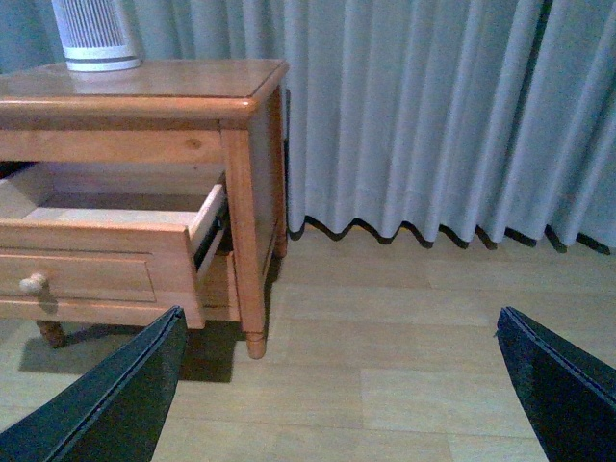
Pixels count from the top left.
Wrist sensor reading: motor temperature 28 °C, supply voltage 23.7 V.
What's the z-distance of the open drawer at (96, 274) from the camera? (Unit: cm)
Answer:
42.5
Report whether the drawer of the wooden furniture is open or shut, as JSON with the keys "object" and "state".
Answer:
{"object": "drawer", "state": "open"}
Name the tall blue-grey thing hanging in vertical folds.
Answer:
It is a curtain.
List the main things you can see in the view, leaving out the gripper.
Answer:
I can see a wooden cabinet with a drawer, a ribbed white object on top of it, a blue-grey curtain and a tiled floor.
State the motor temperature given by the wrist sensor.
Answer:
The motor temperature is 28 °C.
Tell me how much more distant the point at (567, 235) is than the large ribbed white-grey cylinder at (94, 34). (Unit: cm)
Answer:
40.7
